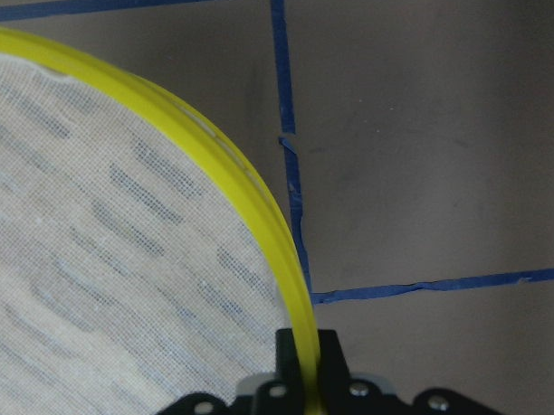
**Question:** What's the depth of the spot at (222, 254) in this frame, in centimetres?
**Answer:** 14.8 centimetres

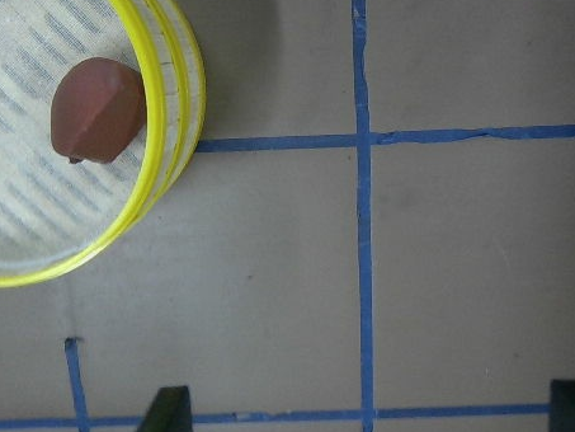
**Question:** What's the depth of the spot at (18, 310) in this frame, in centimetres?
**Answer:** 50.4 centimetres

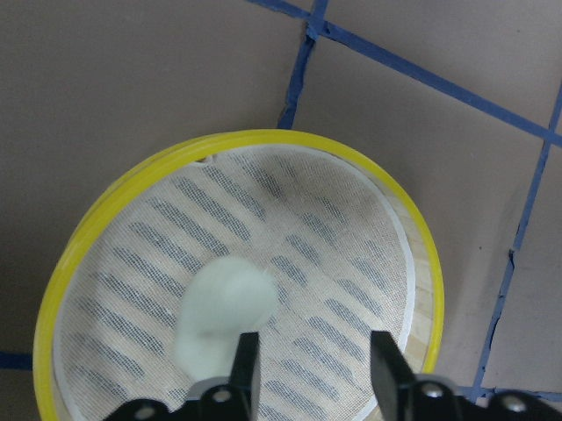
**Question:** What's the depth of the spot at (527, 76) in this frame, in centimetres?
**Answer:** 33.7 centimetres

